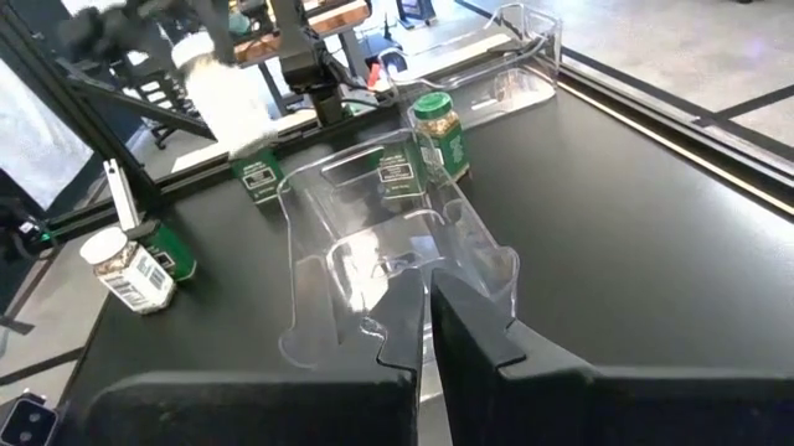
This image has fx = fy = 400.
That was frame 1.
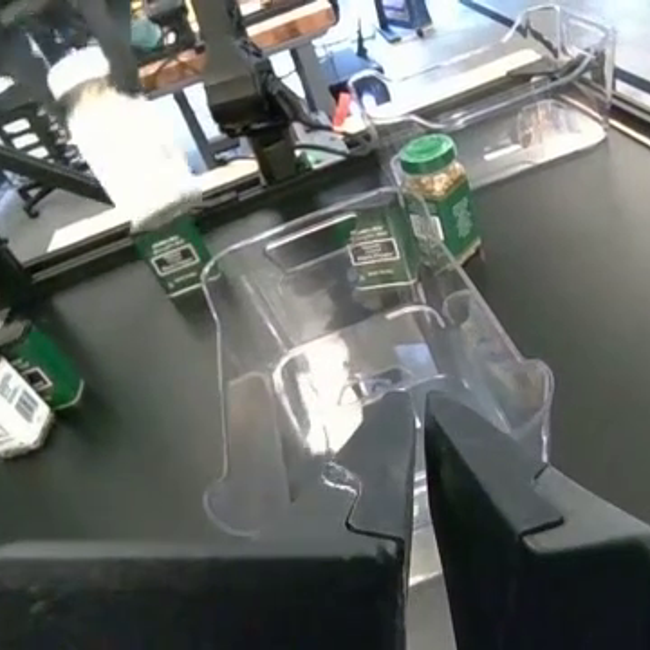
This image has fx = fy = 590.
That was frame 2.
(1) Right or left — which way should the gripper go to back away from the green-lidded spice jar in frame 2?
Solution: right
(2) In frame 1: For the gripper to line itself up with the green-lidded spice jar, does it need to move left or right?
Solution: left
